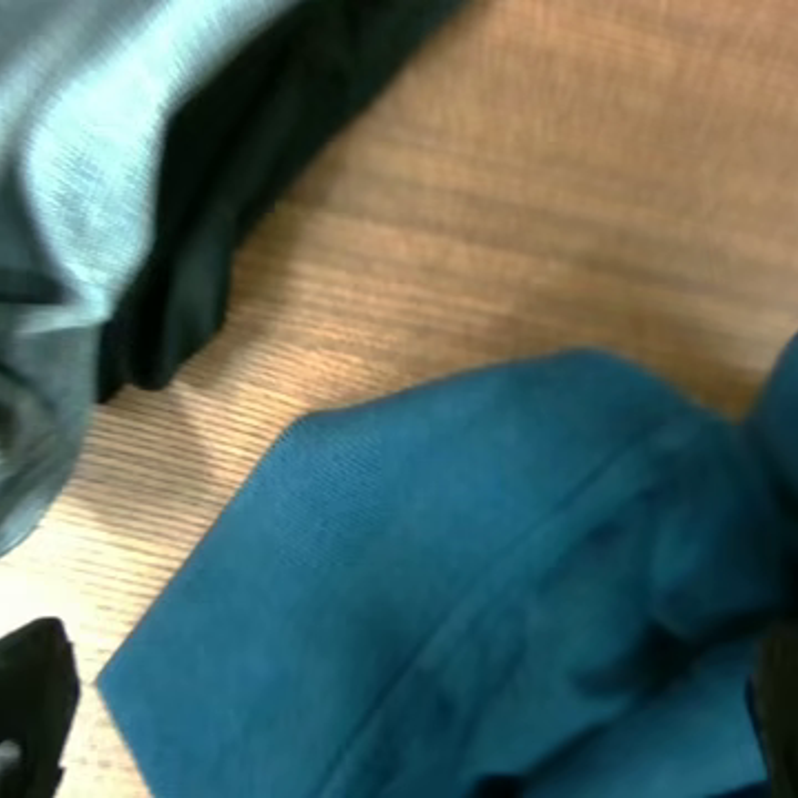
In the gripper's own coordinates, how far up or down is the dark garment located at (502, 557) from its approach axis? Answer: Down by 4.8 cm.
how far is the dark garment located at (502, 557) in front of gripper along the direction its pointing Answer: About 8.1 cm.
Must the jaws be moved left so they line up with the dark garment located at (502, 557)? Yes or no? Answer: No.
